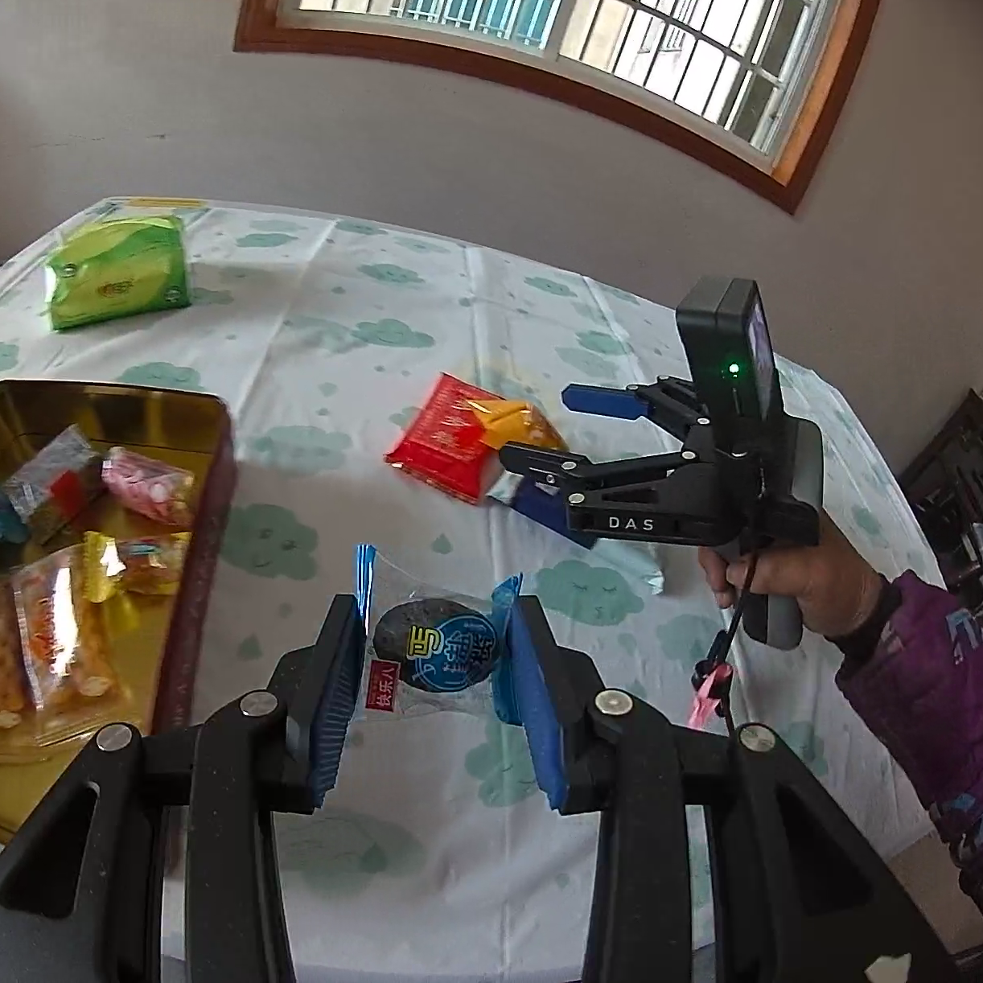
**Question:** To get the blue-ended dark snack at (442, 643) sharp after focusing on the green tissue pack, would the focus have to move farther out?
**Answer:** no

**Question:** If I put my fingers on the right side of the blue-ended dark snack, from the camera's view, are they between the blue-ended dark snack and the green tissue pack?
**Answer:** no

**Question:** If a pointer landed on the green tissue pack when it was meant for the red packet at (442, 450), which direction would correct it, left or right?
**Answer:** right

**Question:** In a re-render with exponential distance fog, which would show stronger contrast, the blue-ended dark snack or the green tissue pack?
**Answer:** the blue-ended dark snack

